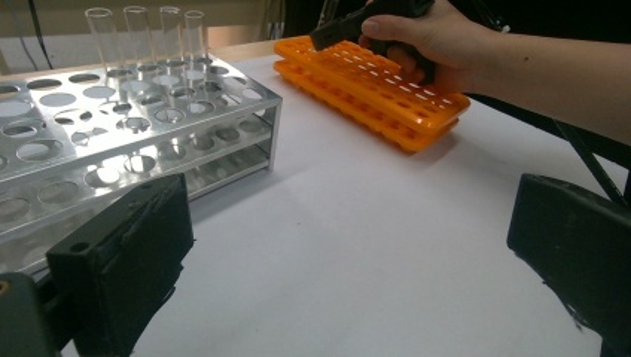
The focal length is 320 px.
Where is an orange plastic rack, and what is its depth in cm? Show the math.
Pixel: (347, 76)
Opposite edges: (276, 46), (449, 130)
Apparent span = sqrt((449 - 276)^2 + (130 - 46)^2) = 192 px
True span: about 24.5 cm
Distance = focal length * true span / apparent span = 320 * 24.5 / 192 = 40.8 cm
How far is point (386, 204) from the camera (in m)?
0.296
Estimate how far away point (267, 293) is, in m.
0.207
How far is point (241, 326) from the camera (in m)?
0.188
